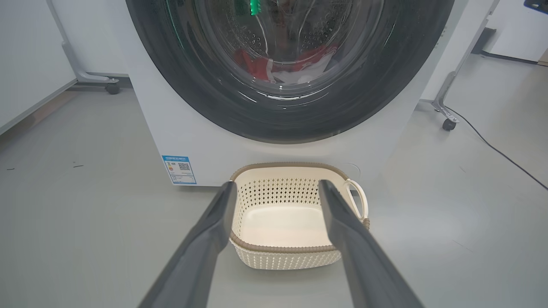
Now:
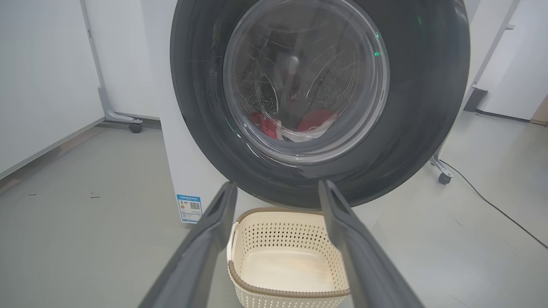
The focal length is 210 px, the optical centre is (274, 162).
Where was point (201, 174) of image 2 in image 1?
[185, 131]
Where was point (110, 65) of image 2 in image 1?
[70, 15]
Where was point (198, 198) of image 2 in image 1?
[186, 158]
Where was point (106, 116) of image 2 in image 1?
[78, 78]
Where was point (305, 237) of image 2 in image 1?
[304, 191]
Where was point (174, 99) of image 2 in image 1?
[137, 38]
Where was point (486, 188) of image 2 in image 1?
[490, 133]
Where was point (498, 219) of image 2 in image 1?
[501, 164]
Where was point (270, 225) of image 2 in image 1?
[267, 182]
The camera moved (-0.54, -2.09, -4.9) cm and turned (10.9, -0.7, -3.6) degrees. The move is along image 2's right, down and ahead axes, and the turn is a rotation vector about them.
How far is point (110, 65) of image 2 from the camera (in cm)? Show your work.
In image 1: (70, 15)
Lens distortion: too large to triangulate
Depth ≈ 80.9 cm
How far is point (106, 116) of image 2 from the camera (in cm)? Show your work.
In image 1: (78, 78)
Lens distortion: too large to triangulate
Depth ≈ 91.2 cm
